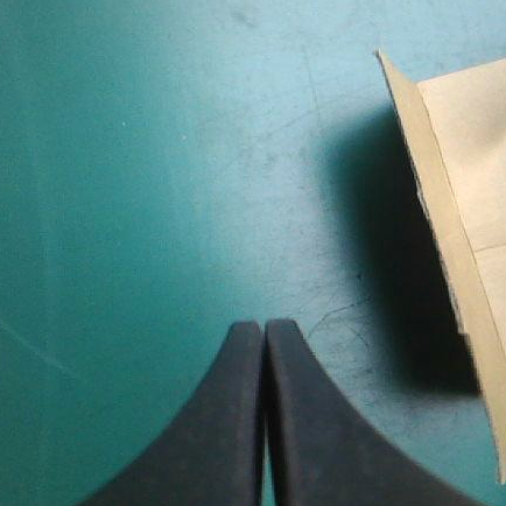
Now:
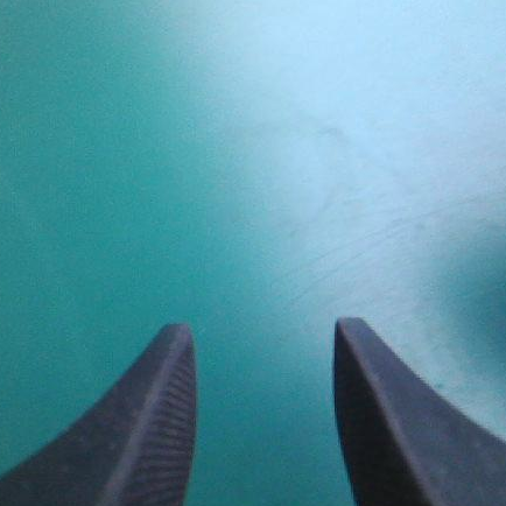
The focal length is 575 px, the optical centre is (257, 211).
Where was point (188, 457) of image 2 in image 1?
on the gripper
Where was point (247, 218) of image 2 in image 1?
[257, 26]
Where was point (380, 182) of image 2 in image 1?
[409, 14]
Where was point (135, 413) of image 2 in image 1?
on the gripper
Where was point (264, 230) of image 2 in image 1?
[274, 42]
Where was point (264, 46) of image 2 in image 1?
out of view
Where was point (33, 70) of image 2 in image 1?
out of view
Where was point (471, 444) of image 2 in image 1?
on the gripper
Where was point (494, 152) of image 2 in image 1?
out of view
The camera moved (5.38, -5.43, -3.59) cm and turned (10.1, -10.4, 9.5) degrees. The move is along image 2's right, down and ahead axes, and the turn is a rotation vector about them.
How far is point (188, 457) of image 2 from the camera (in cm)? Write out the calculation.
Same point in image 1: it moves with the camera, so can't triangulate
Depth ≈ 10.9 cm
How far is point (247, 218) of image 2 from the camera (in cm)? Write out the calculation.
Same point in image 1: (257, 26)
Lens distortion: small
Without the rotation = (257, 26) rotated by (-10.1, 10.4, -9.5) degrees = (338, 125)
Disparity in y = 125 − 218 = -93 px
Pixels from centre = 125 − 211 = -86 px
Depth = (focal length × move down − pixels from centre × move ahead) ÷ disparity = (575 × (-5.43) − (-86) × (-3.59)) ÷ (-93) = (-3122.25 − 308.74) ÷ (-93) = -3430.99 ÷ (-93) = 36.9 cm
